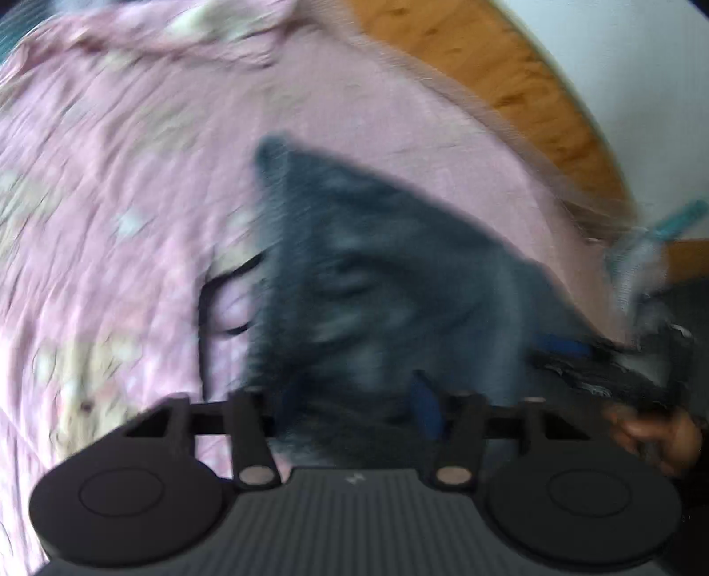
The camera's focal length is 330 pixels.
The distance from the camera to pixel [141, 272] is 13.6 cm.
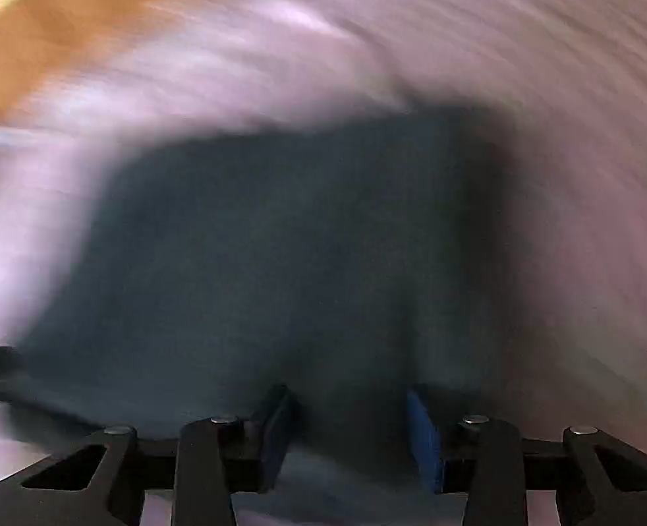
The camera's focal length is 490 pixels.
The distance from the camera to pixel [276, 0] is 51.0 cm.
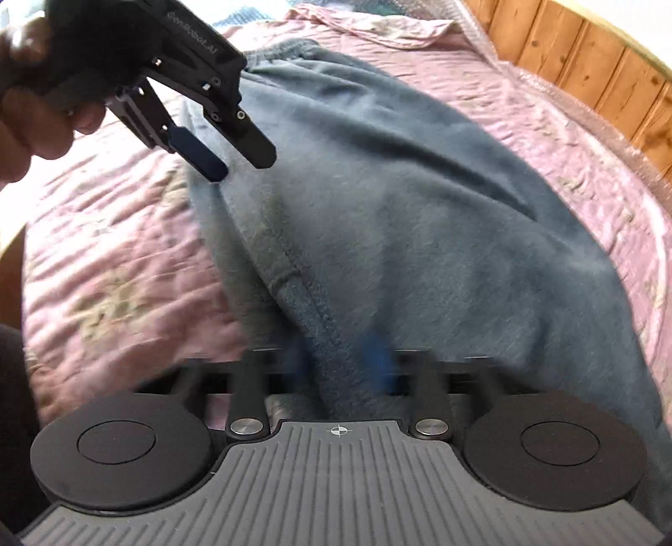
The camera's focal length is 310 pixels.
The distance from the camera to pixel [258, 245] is 16.7 cm.
